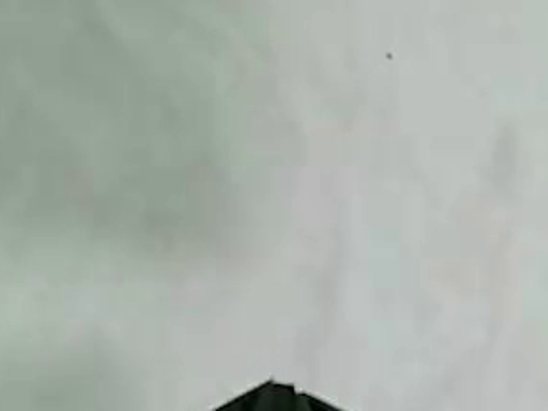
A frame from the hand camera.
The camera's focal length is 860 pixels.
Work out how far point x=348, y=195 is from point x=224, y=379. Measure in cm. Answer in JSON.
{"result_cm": 4.0}
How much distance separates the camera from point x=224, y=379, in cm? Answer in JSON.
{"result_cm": 15.4}
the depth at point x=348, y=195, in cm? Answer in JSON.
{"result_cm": 15.3}
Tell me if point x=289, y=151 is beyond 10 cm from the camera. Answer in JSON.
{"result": true}
